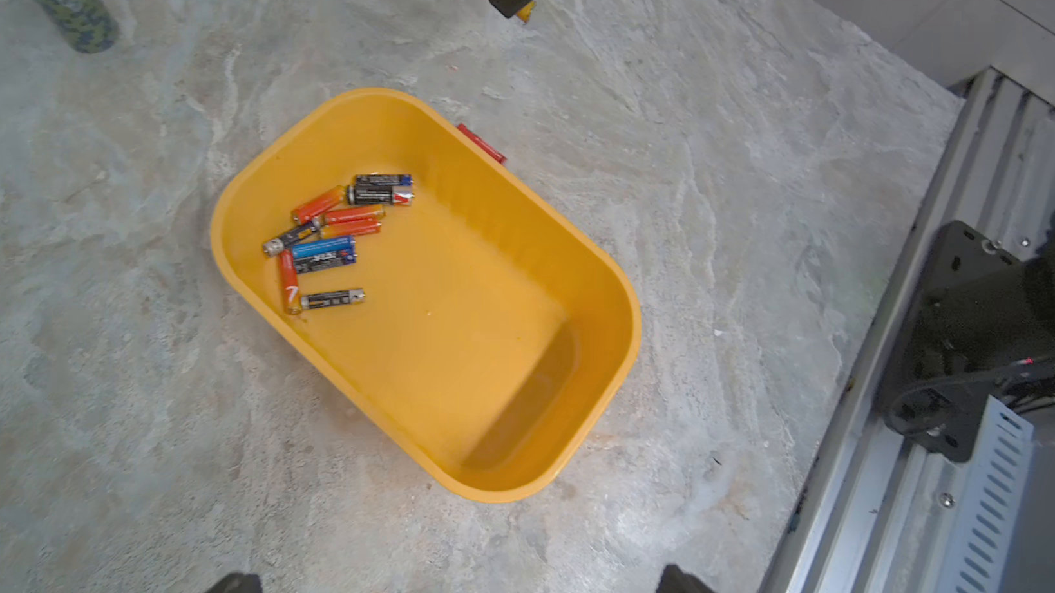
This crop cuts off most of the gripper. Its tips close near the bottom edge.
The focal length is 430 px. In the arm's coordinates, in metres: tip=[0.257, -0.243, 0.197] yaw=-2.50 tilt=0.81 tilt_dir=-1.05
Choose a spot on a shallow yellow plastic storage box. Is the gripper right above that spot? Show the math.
Shallow yellow plastic storage box: at (482, 353)
Spot straight below the gripper: (431, 527)
Offset right in the image ≈ 0.034 m
Offset up in the image ≈ 0.106 m
Image right, in the arm's axes = (cos(yaw), sin(yaw)) = (cos(-2.50), sin(-2.50)) = (-0.801, -0.598)
Image up, in the arm's axes = (-sin(yaw), cos(yaw)) = (0.598, -0.801)
Move = offset right × image right + offset up × image up = 0.034 × (-0.801, -0.598) + 0.106 × (0.598, -0.801) = (0.036, -0.105) m
New position = tip + move = (0.257, -0.243) + (0.036, -0.105) = (0.293, -0.348) m
Distance to move = √(0.036² + (-0.105)²) = 0.111 m
Lined up (within 0.02 m)? 0.111 ≥ 0.02, so no
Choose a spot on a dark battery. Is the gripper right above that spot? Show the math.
Dark battery: at (340, 297)
Spot straight below the gripper: (431, 527)
Offset right in the image ≈ -0.065 m
Offset up in the image ≈ 0.138 m
Image right, in the arm's axes = (cos(yaw), sin(yaw)) = (cos(-2.50), sin(-2.50)) = (-0.801, -0.598)
Image up, in the arm's axes = (-sin(yaw), cos(yaw)) = (0.598, -0.801)
Move = offset right × image right + offset up × image up = -0.065 × (-0.801, -0.598) + 0.138 × (0.598, -0.801) = (0.135, -0.072) m
New position = tip + move = (0.257, -0.243) + (0.135, -0.072) = (0.392, -0.315) m
Distance to move = √(0.135² + (-0.072)²) = 0.153 m
Lined up (within 0.02 m)? 0.153 ≥ 0.02, so no
